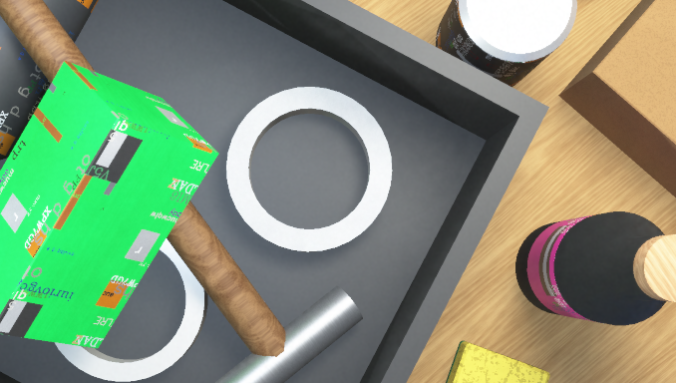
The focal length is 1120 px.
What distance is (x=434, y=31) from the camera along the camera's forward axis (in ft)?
2.42

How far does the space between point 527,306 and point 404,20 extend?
0.20 meters

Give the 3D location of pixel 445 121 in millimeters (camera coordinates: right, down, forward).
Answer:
(70, -46, 728)

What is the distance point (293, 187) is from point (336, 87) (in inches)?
2.78

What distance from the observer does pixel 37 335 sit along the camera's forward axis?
617mm

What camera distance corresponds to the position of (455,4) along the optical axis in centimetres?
63.2

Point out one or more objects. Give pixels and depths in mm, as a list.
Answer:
- box (79, 209): 586 mm
- bottle (609, 268): 550 mm
- can (509, 12): 614 mm

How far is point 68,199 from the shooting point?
22.81 inches

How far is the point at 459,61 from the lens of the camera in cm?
61.3

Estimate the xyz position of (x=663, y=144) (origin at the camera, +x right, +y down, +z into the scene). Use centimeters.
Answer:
(19.2, -2.8, 66.0)

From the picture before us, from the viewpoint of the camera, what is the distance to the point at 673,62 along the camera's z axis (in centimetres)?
64.6

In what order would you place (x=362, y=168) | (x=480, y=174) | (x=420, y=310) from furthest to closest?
(x=362, y=168), (x=480, y=174), (x=420, y=310)

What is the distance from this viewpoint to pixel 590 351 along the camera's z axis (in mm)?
724

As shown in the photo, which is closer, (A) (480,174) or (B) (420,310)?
(B) (420,310)

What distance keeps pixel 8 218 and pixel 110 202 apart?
5.9 cm

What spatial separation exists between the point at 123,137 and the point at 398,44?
15.7 centimetres

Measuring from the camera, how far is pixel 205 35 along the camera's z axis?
2.390ft
